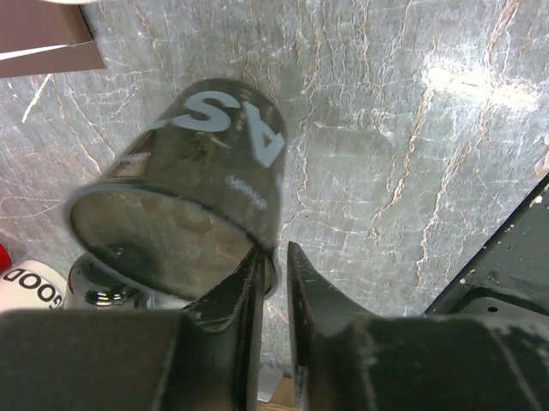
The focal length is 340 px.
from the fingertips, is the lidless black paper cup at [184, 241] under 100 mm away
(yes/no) yes
